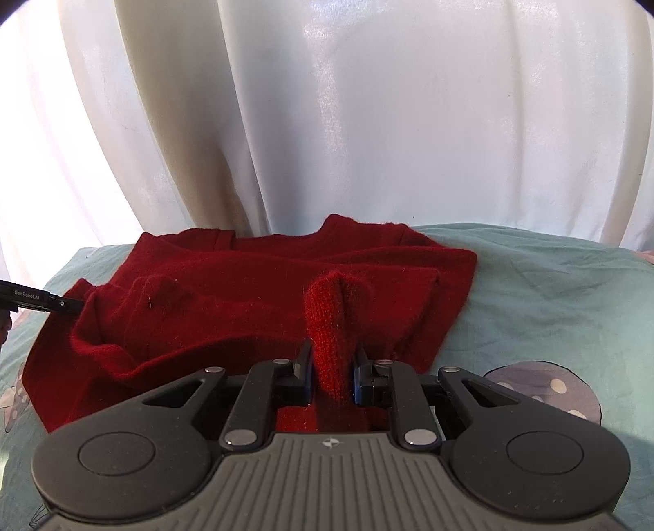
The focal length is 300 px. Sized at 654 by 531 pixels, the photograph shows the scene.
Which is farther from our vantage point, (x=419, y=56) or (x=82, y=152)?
(x=82, y=152)

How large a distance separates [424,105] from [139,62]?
14.62 inches

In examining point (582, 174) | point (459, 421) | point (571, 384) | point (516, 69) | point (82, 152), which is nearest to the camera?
point (459, 421)

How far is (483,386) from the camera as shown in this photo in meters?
0.076

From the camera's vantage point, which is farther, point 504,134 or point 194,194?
point 194,194

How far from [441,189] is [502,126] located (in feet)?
0.394

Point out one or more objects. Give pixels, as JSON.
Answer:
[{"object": "sweater", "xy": [262, 294]}]

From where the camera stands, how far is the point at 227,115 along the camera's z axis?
36.4 centimetres

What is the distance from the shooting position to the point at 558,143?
262 mm

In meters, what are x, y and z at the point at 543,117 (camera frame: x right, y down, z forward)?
(0.245, -0.185, 0.248)

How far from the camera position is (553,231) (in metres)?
0.340

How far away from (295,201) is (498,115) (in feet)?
0.985

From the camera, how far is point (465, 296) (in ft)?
0.808

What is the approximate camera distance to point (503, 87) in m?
0.244

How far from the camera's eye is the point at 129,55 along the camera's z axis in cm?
25.6

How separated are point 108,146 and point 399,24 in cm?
49.5

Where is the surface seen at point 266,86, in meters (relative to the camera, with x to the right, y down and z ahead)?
(-0.078, -0.241, 0.322)

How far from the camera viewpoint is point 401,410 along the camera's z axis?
67 millimetres
